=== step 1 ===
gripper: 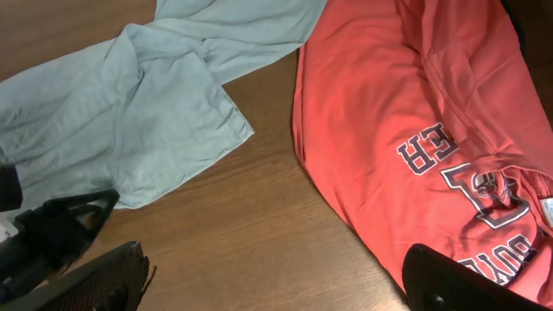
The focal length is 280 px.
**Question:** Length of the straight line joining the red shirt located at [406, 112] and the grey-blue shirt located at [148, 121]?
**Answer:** Approximately 14.7 inches.

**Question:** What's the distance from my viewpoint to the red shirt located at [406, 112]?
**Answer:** 15.3 inches.

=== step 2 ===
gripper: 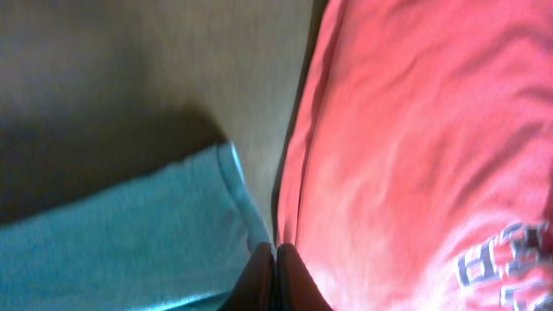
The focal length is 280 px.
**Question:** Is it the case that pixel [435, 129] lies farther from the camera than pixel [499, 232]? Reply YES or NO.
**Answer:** NO

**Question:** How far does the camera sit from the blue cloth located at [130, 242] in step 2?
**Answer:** The depth is 6.9 inches.

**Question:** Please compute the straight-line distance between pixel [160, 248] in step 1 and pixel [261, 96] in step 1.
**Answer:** Somewhere around 10.1 inches.

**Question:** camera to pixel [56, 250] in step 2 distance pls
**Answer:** Its depth is about 6.8 inches.

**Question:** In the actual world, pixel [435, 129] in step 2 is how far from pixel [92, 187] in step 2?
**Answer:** 8.4 inches

